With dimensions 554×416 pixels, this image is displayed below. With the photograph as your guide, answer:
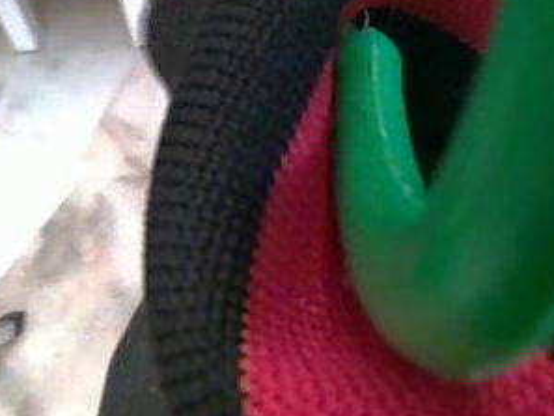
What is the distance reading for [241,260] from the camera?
0.063 m

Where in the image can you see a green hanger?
[400,193]

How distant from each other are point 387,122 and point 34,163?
3.139ft

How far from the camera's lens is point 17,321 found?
841 millimetres

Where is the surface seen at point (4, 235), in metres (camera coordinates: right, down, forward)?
(-0.335, 0.035, 0.912)

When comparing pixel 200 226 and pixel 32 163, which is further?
pixel 32 163

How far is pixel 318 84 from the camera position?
6.5cm

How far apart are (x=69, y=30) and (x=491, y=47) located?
110.4 cm

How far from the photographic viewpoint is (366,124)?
0.222 feet

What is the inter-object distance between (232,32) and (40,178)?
0.942 metres

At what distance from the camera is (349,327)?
0.068m

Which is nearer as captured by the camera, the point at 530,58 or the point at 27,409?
the point at 530,58

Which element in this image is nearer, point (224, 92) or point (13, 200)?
point (224, 92)

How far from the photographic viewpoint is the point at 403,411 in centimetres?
6.6

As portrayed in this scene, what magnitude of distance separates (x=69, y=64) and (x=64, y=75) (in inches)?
0.84

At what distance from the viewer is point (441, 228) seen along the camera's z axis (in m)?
0.065

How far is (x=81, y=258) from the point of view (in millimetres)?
888

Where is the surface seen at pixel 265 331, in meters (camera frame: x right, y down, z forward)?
(-0.001, 0.010, 0.064)
